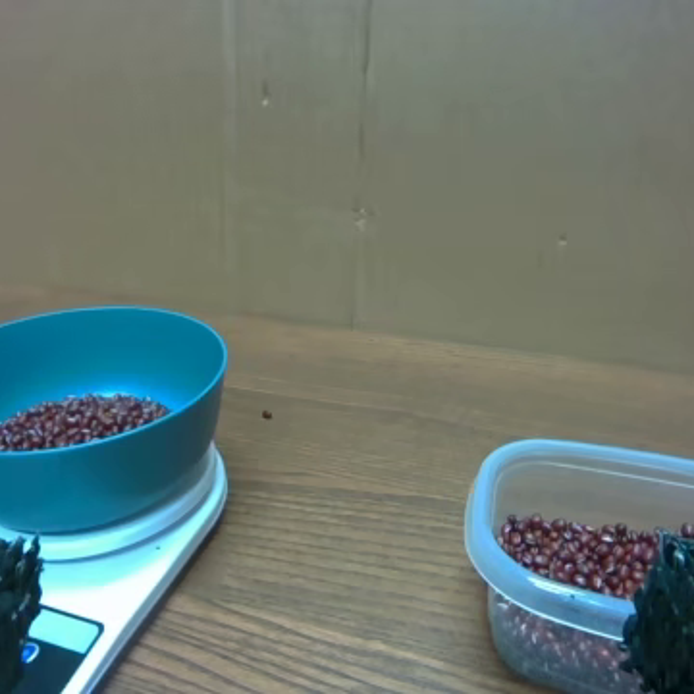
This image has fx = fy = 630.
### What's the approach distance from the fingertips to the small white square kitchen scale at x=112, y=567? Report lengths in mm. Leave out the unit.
164

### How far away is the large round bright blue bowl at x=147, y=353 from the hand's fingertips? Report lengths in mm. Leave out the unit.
344

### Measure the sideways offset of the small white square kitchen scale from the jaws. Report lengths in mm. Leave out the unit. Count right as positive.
-117

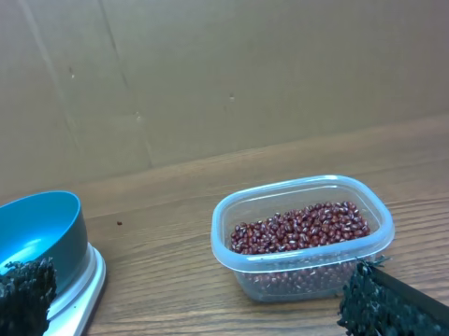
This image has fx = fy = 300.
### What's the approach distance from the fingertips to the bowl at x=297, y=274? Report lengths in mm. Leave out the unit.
122

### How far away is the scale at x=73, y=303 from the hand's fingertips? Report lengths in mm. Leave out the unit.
279

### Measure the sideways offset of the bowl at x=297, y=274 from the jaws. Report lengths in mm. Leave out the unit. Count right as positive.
+79

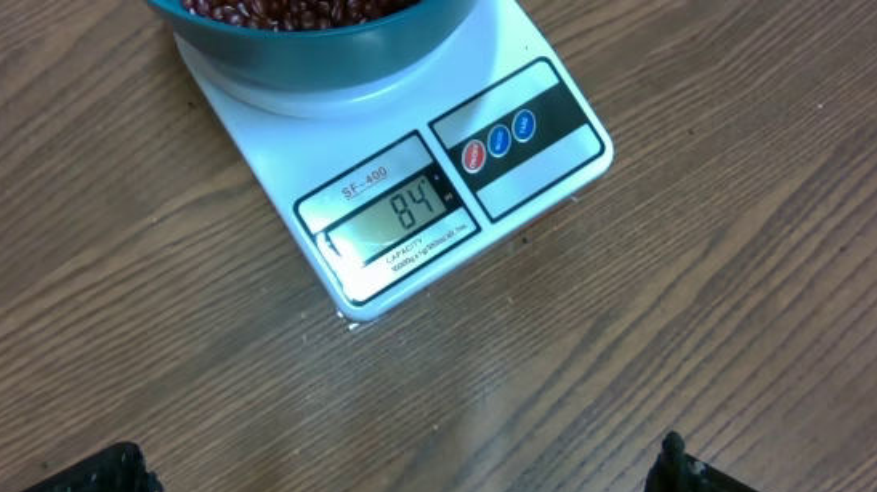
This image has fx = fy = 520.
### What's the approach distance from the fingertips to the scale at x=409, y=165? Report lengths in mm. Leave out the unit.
166

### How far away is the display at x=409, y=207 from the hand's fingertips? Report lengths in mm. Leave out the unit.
156

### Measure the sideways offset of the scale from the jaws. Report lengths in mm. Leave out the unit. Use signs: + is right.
+2

